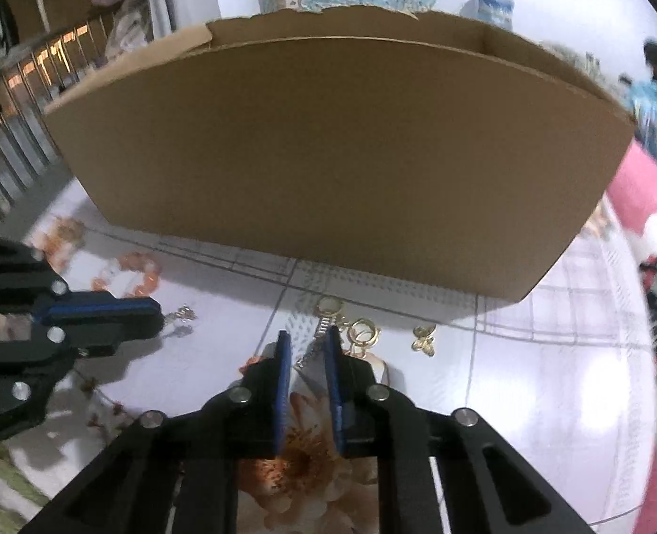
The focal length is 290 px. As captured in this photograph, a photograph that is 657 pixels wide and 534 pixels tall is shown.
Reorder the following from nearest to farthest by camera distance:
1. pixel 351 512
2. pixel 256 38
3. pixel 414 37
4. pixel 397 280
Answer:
pixel 351 512 < pixel 397 280 < pixel 414 37 < pixel 256 38

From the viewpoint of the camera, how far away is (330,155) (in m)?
0.094

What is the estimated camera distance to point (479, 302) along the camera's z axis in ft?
0.449

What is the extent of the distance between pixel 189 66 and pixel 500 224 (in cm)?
12.4

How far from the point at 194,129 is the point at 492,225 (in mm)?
120

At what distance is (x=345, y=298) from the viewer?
14.3cm

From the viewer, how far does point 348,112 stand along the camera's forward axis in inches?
3.09

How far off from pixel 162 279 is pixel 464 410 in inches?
6.55

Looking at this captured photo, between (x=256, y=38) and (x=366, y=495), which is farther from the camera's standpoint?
(x=256, y=38)

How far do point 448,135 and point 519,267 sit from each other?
7.4 cm

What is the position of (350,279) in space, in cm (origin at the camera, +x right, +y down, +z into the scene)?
(1.1, 0.6, 14.9)

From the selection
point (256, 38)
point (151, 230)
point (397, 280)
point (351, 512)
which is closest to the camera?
point (351, 512)

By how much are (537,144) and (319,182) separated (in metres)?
0.079

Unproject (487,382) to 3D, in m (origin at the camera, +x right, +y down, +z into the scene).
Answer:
(0.074, 0.053, 0.112)

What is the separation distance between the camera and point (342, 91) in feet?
0.238

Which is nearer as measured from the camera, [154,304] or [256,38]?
[154,304]

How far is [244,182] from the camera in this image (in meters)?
0.116

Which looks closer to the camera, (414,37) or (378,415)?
(378,415)

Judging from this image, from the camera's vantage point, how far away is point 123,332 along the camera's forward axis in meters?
0.096

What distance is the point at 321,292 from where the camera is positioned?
0.146 meters

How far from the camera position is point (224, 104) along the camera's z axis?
83 millimetres

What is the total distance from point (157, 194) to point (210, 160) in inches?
2.16

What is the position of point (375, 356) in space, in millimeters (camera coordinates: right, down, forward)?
(22, 40, 125)
